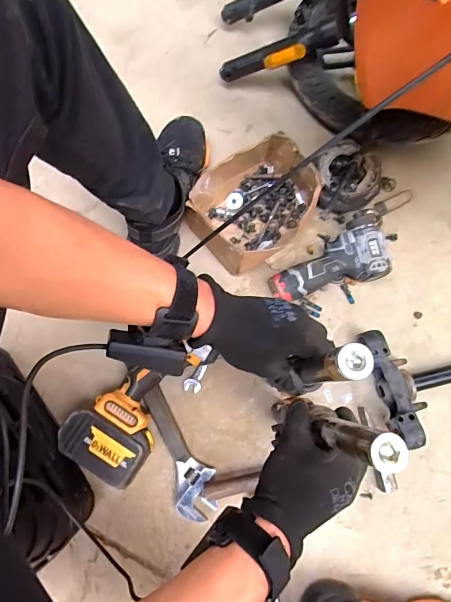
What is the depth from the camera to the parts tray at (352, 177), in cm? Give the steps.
Opposite edges: (347, 139), (347, 213)
Real size across the line of sight ~ 12.6 cm
Size in the image = 213 - 139 = 74 px
Focal length ~ 390 px
Depth = focal length * real size / size in the image = 390 * 12.6 / 74 = 66.4 cm
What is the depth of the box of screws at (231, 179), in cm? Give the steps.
Opposite edges: (207, 249), (313, 165)
Real size across the line of sight ~ 22.3 cm
Size in the image = sqrt((313 - 207)**2 + (249 - 165)**2) = 135 px
Depth = focal length * real size / size in the image = 390 * 22.3 / 135 = 64.4 cm
